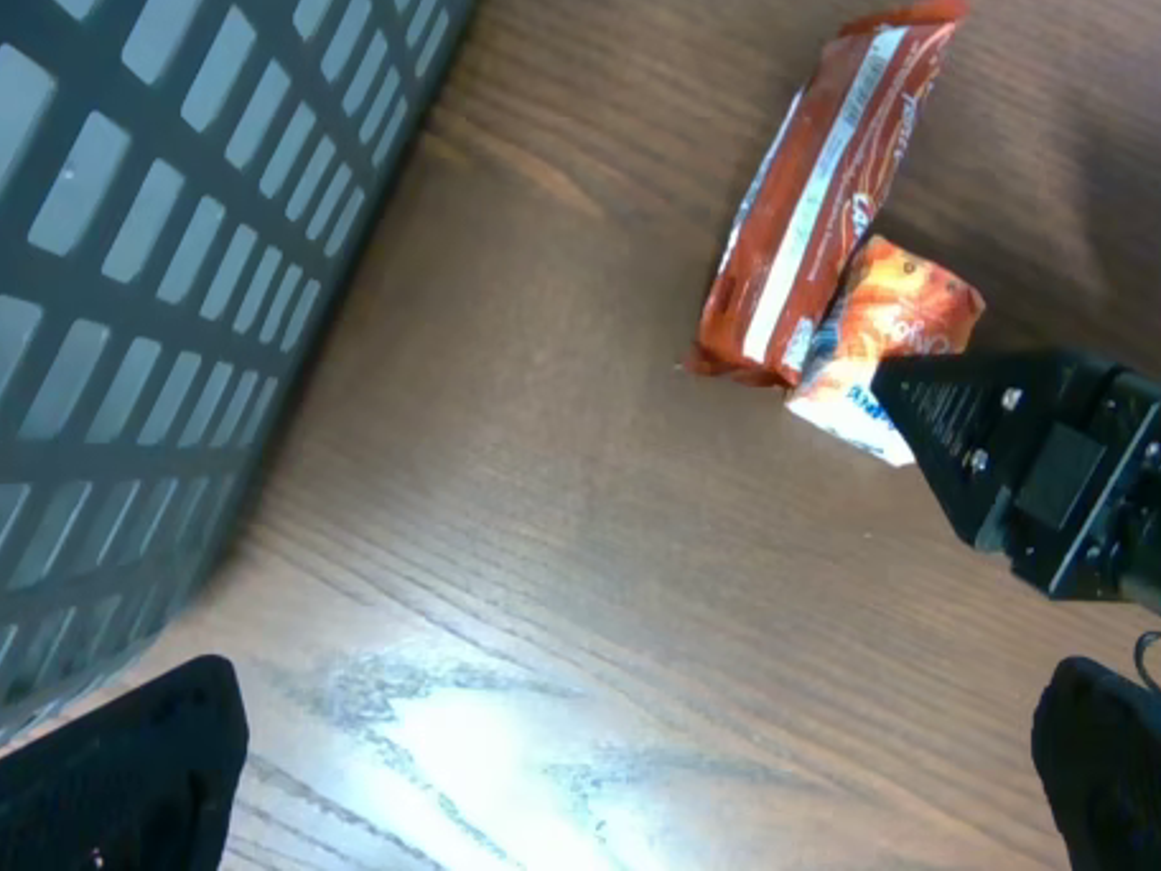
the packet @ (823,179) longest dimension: 16.5 cm
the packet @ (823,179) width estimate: 4.7 cm
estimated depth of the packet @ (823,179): 31.1 cm
